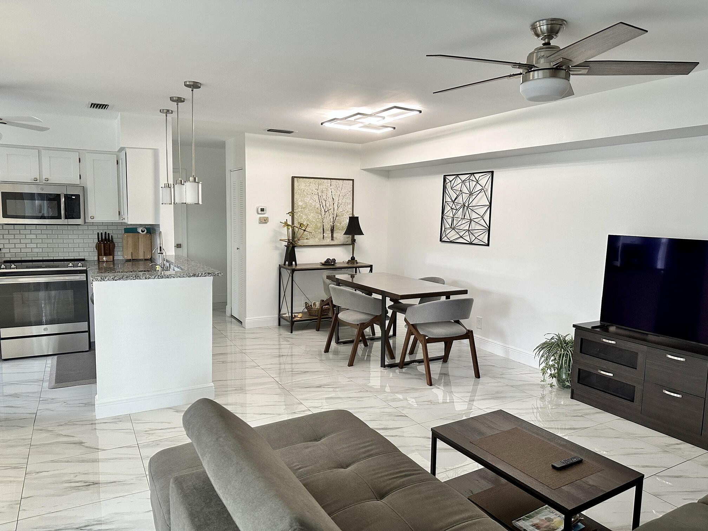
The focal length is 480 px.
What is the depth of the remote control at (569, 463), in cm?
217.0
